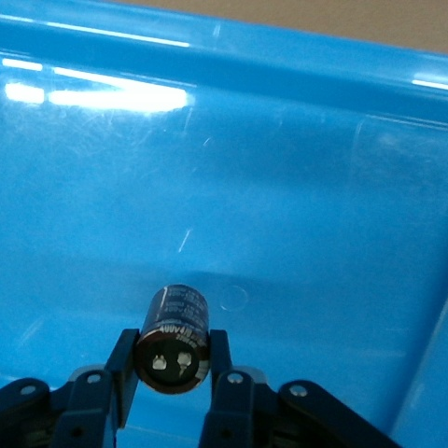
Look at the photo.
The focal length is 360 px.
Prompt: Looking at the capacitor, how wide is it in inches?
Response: about 1.1 inches

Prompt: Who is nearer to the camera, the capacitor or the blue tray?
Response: the capacitor

